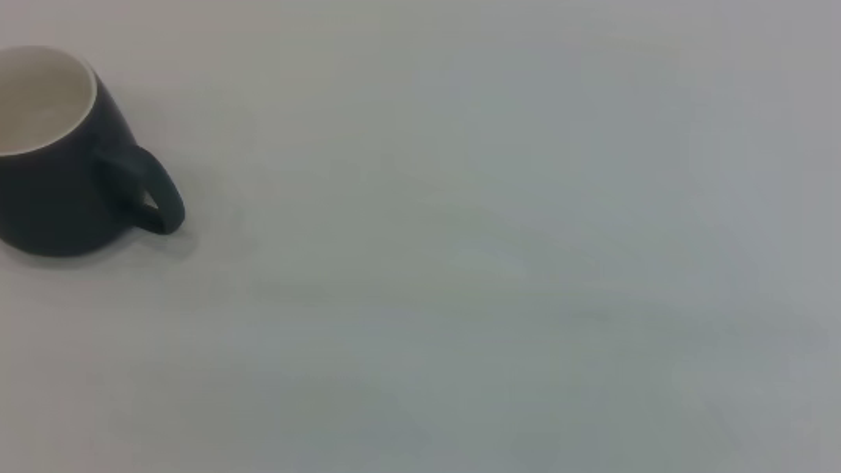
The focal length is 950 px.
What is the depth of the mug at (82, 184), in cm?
54.4
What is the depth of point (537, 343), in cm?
53.6
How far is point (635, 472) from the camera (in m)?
0.500
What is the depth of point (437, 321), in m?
0.543
